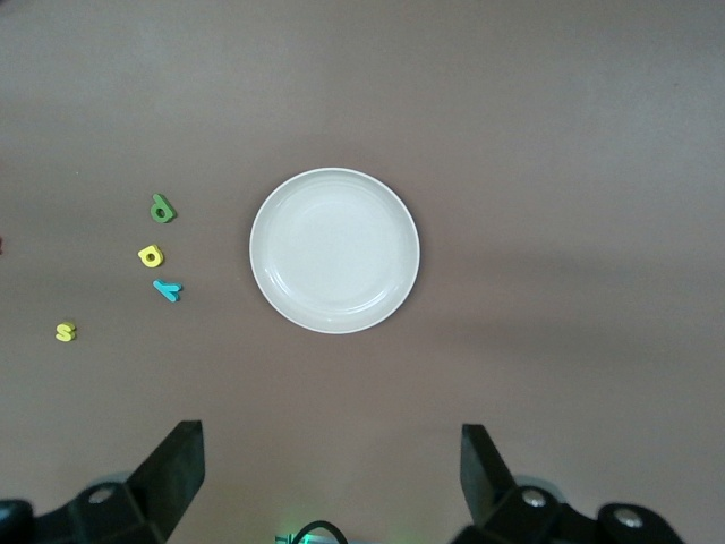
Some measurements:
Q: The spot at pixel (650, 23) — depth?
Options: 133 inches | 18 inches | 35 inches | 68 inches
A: 18 inches
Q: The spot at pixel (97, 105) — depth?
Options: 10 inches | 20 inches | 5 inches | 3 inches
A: 20 inches
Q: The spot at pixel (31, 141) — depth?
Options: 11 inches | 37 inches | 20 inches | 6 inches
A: 20 inches
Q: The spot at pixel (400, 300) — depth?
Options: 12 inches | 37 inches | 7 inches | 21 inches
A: 21 inches
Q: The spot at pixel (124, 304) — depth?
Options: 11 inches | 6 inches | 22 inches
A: 22 inches
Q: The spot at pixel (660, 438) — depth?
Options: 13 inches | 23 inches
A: 23 inches
